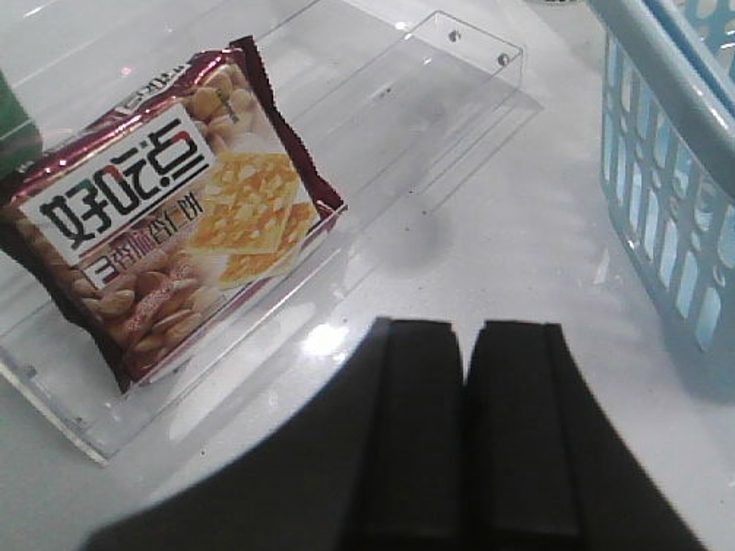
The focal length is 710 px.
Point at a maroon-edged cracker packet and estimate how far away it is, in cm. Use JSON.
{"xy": [190, 198], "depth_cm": 34.1}
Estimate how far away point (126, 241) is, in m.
0.32
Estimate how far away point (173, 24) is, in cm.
56.5
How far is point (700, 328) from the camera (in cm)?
33.8
